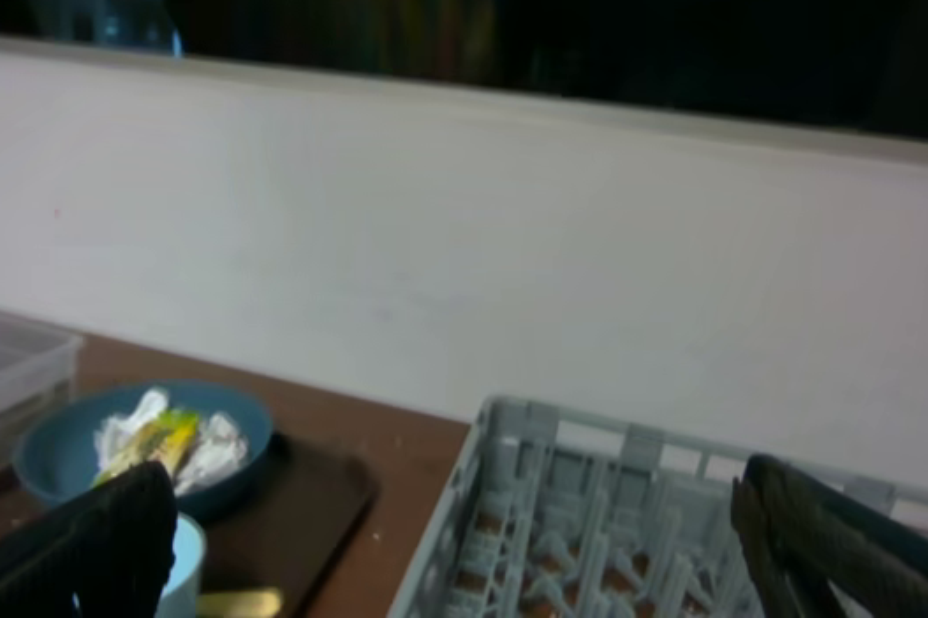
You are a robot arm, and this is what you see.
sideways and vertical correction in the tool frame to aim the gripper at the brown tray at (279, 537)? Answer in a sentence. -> Move the gripper 13.9 centimetres to the left and 30.8 centimetres down.
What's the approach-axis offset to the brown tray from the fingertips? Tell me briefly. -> 27.7 centimetres or so.
